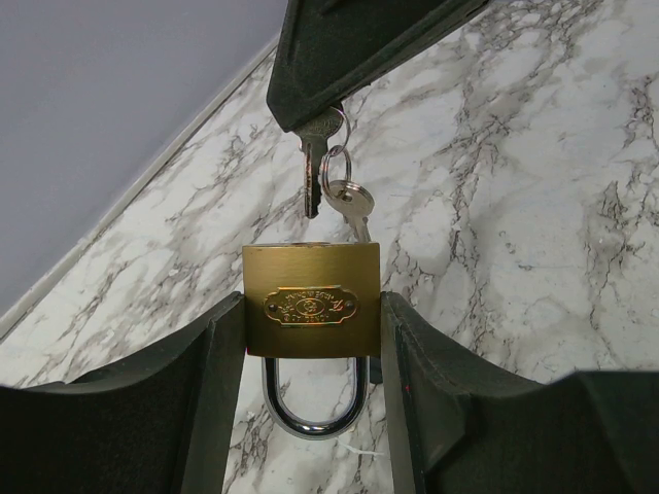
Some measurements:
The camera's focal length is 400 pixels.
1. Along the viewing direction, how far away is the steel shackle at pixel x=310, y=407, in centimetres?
29.2cm
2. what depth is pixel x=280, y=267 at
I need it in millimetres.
136mm
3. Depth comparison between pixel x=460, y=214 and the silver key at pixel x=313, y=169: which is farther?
Pixel x=460, y=214
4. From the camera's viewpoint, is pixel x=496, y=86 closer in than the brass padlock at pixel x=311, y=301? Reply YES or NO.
NO
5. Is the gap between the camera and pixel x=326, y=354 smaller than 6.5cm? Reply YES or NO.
NO
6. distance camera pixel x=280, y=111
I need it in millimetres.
130mm
